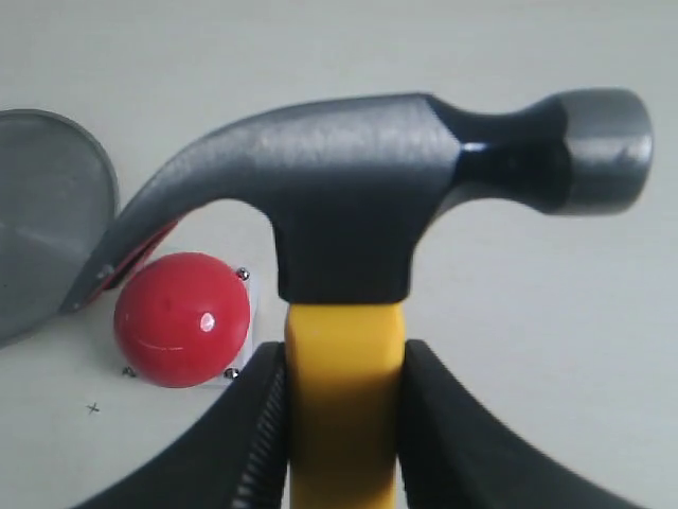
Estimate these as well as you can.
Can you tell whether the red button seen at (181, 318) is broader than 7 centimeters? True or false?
true
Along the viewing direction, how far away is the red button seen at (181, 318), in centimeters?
33.6 centimeters
